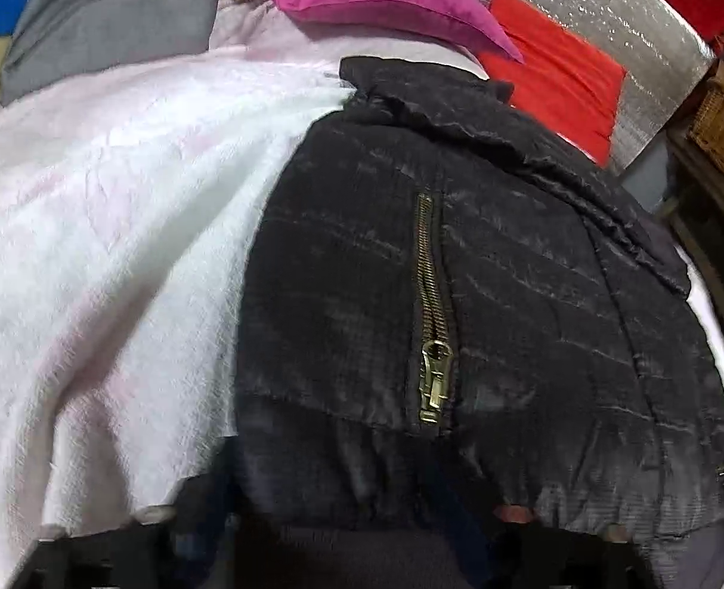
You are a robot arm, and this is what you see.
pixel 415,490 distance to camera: 3.7 inches
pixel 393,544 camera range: 3.4 inches
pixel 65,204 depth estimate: 4.8 inches
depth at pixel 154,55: 9.5 inches
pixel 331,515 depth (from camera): 3.3 inches
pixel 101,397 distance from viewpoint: 3.3 inches
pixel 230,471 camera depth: 3.3 inches
